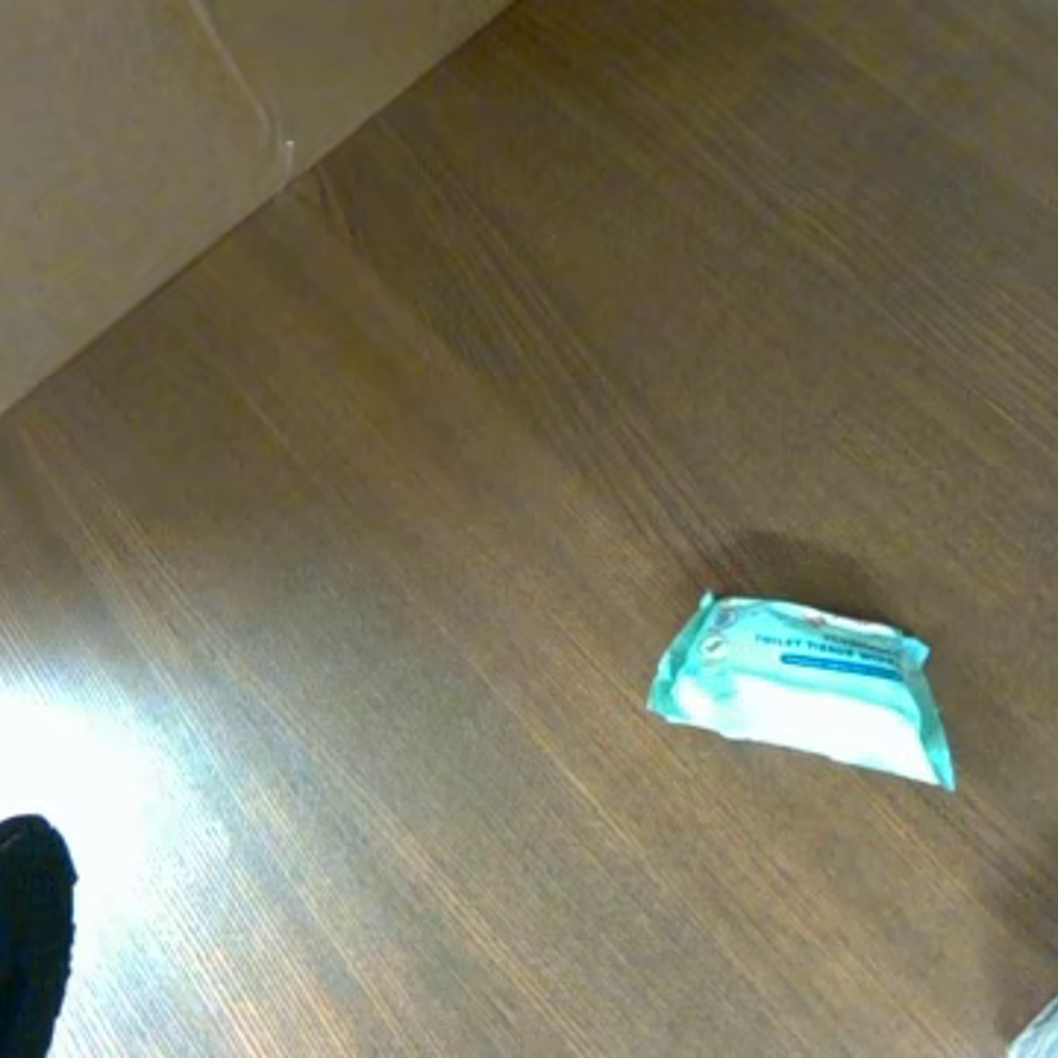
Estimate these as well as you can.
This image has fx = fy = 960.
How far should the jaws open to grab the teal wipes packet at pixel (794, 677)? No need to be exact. 6 cm
